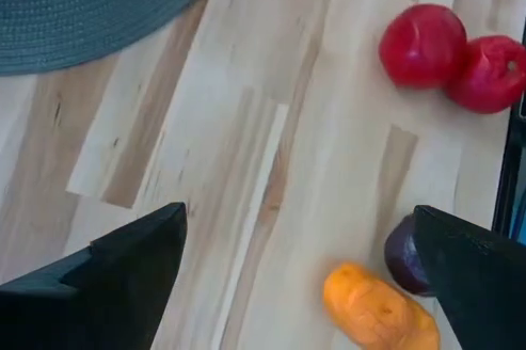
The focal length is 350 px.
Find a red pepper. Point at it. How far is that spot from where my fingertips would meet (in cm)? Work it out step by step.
Where the fingertips would meet: at (307, 221), depth ≈ 11.0 cm
Red pepper: at (490, 84), depth ≈ 27.9 cm
Ahead = object depth − fingertip depth = 27.9 − 11.0 = 16.9 cm
Right of the fingertips ≈ 16.5 cm
Down from the fingertips ≈ -8.1 cm
Straight-line distance = √(ahead² + right² + down²) = √(16.9² + 16.5² + (-8.1)²) = 25.0 cm
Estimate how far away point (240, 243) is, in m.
0.259
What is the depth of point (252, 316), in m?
0.257
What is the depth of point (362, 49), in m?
0.306
